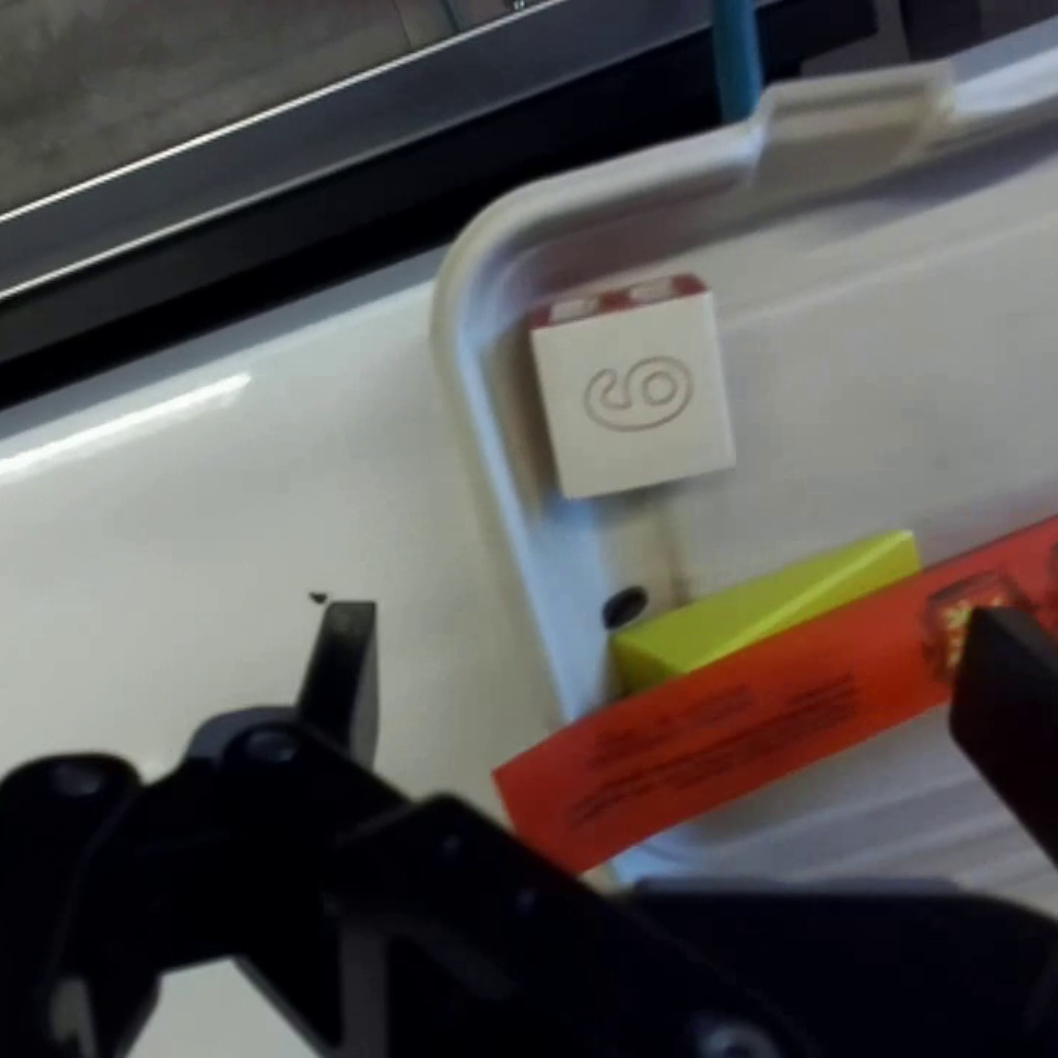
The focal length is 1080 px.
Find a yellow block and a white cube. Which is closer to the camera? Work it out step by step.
Yellow block: pixel (763, 619), depth ≈ 21.1 cm
White cube: pixel (634, 398), depth ≈ 19.1 cm
Compare the depths: 19.1 < 21.1
Closer to the camera: white cube
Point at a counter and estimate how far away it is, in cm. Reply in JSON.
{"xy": [72, 619], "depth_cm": 24.4}
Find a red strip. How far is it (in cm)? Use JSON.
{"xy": [867, 679], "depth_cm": 20.7}
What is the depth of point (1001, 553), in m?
0.209
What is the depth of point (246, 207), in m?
0.262
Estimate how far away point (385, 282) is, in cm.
23.4
